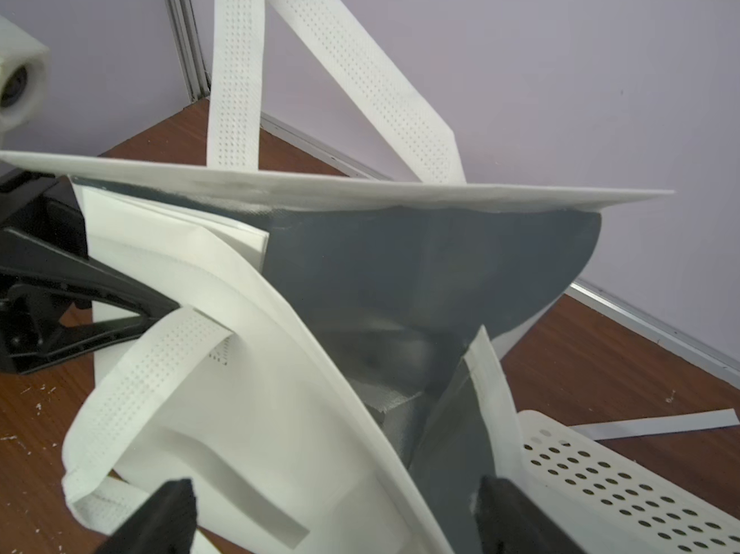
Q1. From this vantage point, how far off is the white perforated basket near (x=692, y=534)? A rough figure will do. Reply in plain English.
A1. Somewhere near 29 cm.

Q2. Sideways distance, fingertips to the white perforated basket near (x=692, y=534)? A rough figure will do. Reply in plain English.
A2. Roughly 29 cm right for the white perforated basket near (x=692, y=534).

